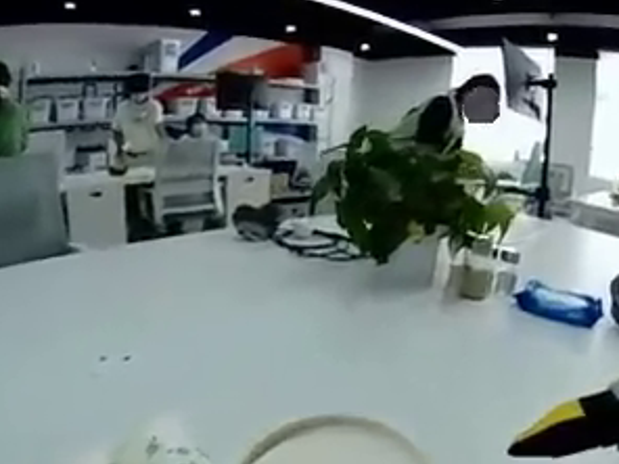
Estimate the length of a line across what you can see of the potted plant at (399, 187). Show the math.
Actual size: about 29.4 cm
Opposite edges: (345, 147), (467, 239)
Size in the image = sqrt((467 - 345)^2 + (239 - 147)^2) = 153 px
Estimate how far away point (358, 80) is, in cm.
664.2
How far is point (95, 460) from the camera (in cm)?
27.3
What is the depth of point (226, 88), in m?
3.787
